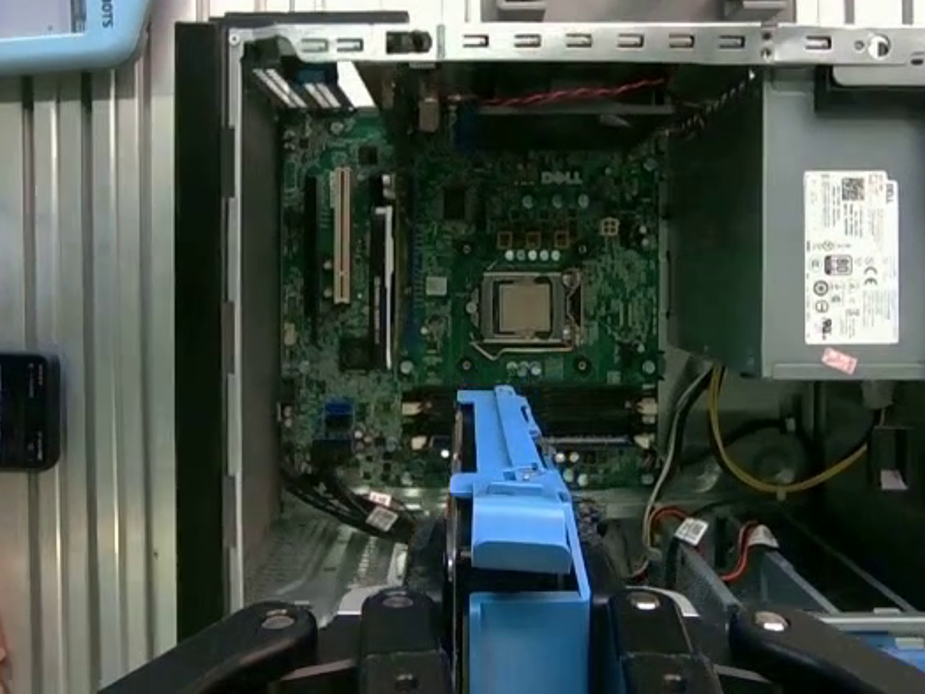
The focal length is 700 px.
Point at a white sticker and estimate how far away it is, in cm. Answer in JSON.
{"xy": [849, 203], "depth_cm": 31.0}
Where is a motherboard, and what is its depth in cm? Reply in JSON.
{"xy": [451, 260], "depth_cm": 45.1}
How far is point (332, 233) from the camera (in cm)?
44.8
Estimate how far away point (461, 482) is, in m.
0.158
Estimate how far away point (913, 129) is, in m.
0.310
